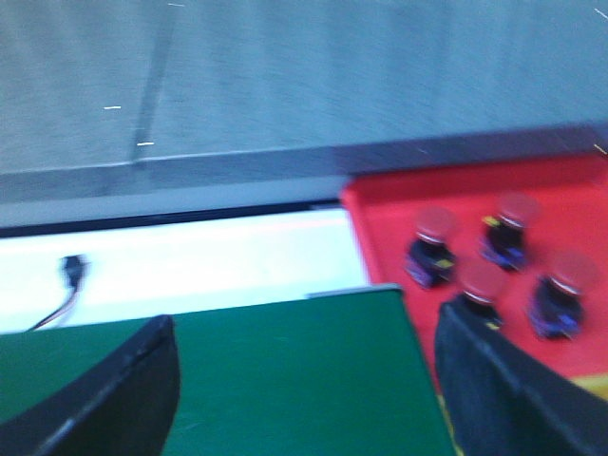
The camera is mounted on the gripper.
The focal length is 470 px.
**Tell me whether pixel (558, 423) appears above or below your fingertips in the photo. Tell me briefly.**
Pixel (558, 423) appears below the fingertips in the photo.

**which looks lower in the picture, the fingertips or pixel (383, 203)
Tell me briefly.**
The fingertips are lower in the picture.

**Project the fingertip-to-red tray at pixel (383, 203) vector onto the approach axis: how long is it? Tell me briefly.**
0.407 m along the approach axis.

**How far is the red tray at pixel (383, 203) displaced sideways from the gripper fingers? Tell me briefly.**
Something like 0.088 m right.

